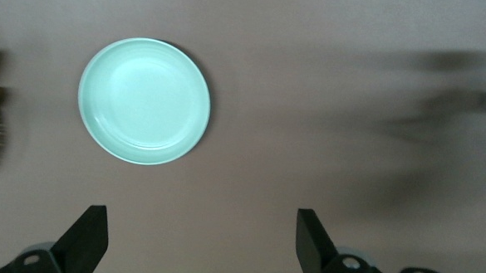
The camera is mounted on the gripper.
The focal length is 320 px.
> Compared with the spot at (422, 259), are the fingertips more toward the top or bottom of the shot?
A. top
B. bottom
A.
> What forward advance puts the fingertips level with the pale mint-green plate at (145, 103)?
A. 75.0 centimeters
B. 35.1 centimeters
B.
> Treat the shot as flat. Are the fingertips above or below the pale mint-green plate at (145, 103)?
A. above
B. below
B.
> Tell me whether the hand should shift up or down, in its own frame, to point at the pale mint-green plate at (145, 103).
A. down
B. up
B.
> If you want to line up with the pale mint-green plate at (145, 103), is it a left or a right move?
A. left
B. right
A.
